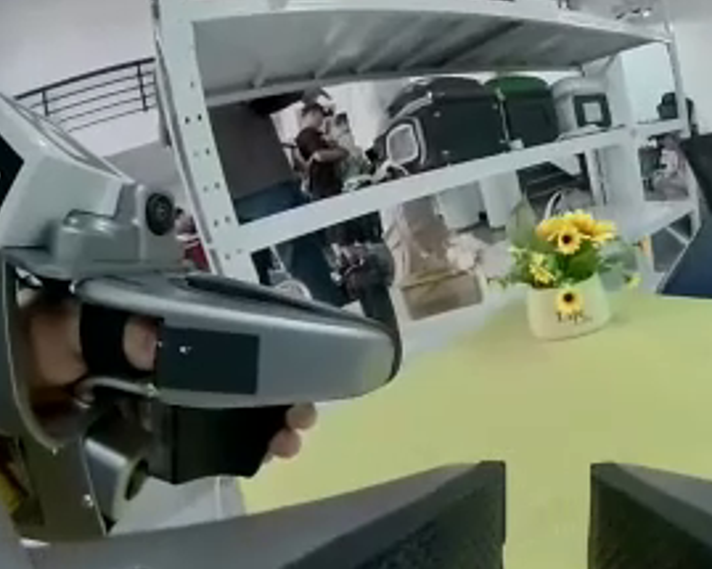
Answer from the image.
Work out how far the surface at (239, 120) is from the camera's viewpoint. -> I'd say 53.5 inches.
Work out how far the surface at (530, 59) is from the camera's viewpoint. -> I'd say 62.2 inches.
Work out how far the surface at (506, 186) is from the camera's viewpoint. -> I'd say 160.4 inches.
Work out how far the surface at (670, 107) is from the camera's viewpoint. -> I'd say 151.9 inches.
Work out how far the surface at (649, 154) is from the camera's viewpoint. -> I'd say 169.6 inches.
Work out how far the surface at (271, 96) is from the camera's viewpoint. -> I'd say 53.0 inches.
